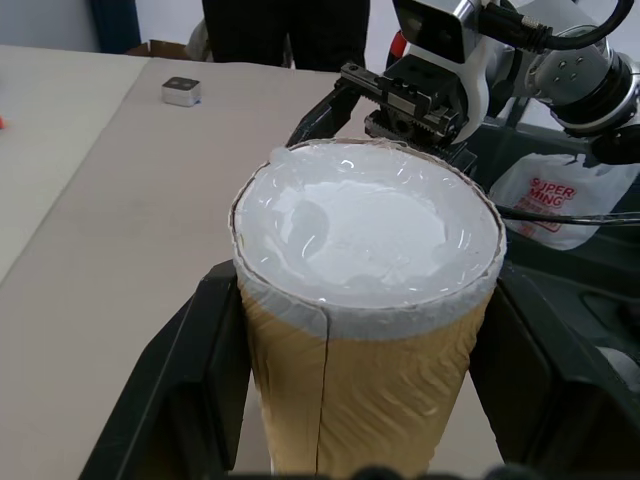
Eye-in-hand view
Q1. Of the two, the spot at pixel column 385, row 304 and the spot at pixel column 470, row 129, which one is farther back?
A1. The spot at pixel column 470, row 129 is deeper.

Q2. Of the two, the spot at pixel column 370, row 347 and the spot at pixel column 612, row 180, which one is farther back?
A2. The spot at pixel column 612, row 180 is deeper.

Q3. camera to the cup at column 365, row 300 distance pls
(in cm) Round it.
A3. Looks like 6 centimetres.

